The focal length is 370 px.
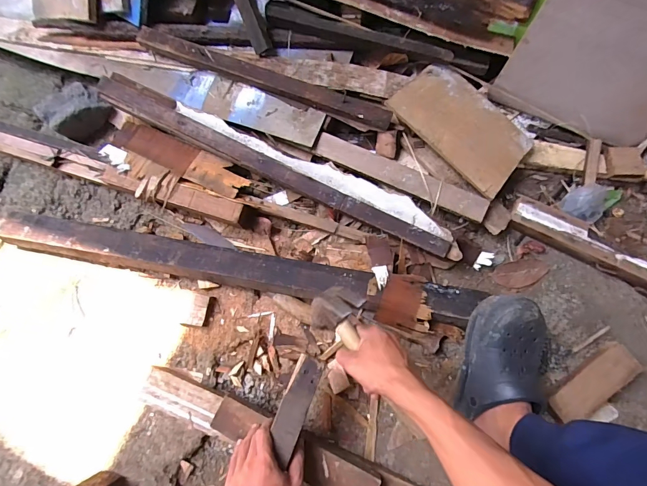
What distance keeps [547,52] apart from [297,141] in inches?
19.35

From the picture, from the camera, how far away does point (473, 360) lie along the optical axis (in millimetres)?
599

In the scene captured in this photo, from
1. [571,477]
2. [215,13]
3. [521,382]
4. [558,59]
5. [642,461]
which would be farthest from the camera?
[215,13]

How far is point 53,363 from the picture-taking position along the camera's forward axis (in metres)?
0.701

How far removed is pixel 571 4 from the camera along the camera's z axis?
24.35 inches

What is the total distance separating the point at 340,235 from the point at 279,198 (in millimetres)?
152

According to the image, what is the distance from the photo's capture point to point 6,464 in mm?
647

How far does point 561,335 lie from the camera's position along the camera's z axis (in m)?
0.699

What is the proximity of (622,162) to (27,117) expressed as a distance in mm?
1272

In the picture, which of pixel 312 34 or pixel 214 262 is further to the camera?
pixel 312 34

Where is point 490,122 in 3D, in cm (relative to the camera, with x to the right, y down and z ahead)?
(32.7, -23.6, 72.4)

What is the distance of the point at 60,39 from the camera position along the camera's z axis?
801mm

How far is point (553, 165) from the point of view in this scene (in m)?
0.744

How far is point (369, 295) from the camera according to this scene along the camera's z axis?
0.654 m

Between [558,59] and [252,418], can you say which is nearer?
[252,418]

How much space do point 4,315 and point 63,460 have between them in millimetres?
308

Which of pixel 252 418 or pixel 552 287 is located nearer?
pixel 252 418

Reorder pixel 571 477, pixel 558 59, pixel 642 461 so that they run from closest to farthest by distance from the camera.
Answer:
pixel 642 461 < pixel 571 477 < pixel 558 59

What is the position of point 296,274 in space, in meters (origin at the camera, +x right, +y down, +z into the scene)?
(-0.051, 0.058, 0.685)

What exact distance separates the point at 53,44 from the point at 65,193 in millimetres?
327

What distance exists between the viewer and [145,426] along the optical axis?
26.18 inches

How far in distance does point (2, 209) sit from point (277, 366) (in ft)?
2.226

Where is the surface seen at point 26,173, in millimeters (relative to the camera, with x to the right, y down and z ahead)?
(-645, -150, 803)
